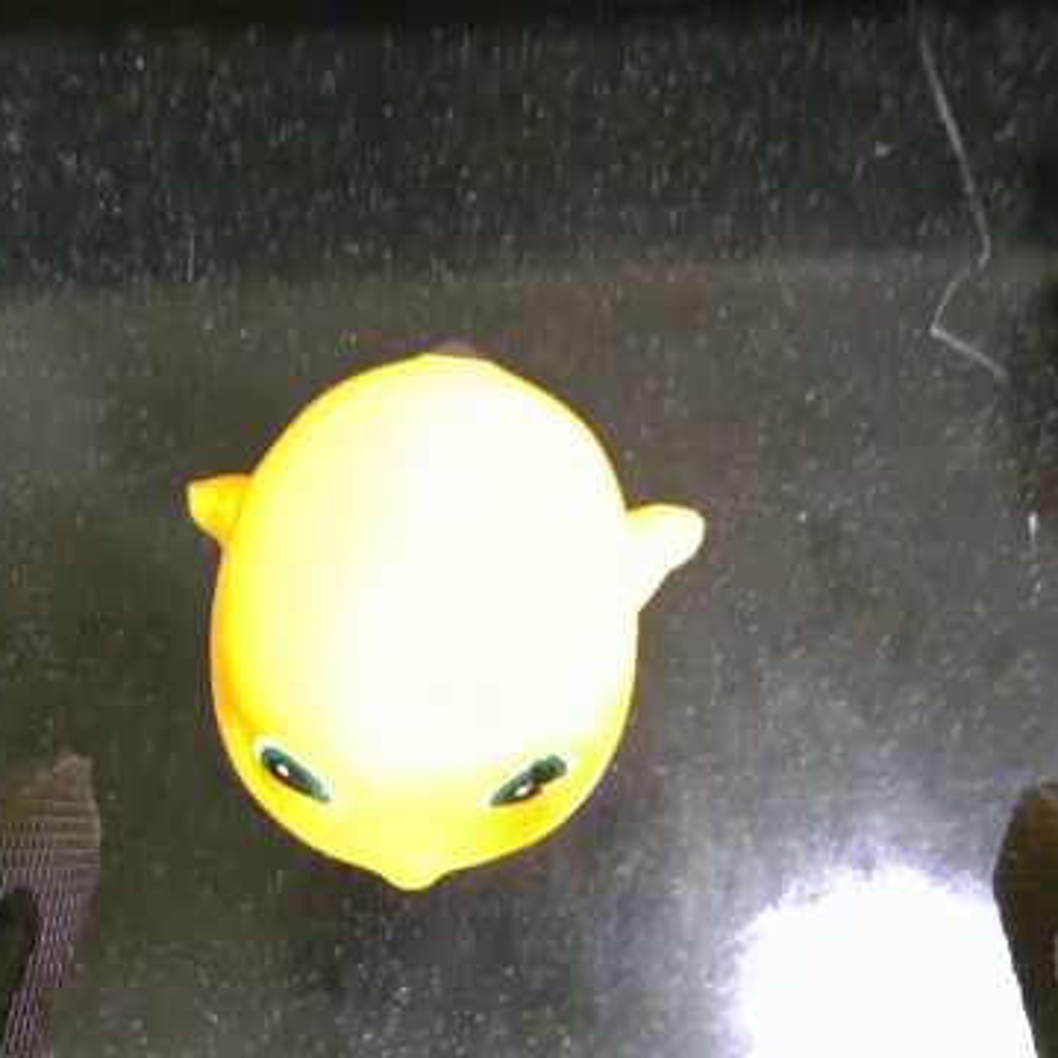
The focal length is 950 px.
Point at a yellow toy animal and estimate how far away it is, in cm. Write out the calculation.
Location: (442, 574)
Edges: (254, 476), (603, 763)
Size in pixels = √((603 − 254)² + (763 − 476)²) = 452 px
True size ≈ 5.8 cm
Depth = focal length × true size ÷ size in pixels = 950 × 5.8 ÷ 452 = 12.2 cm
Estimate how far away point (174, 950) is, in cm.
22.4
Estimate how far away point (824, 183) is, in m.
0.284
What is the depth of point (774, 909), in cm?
23.2
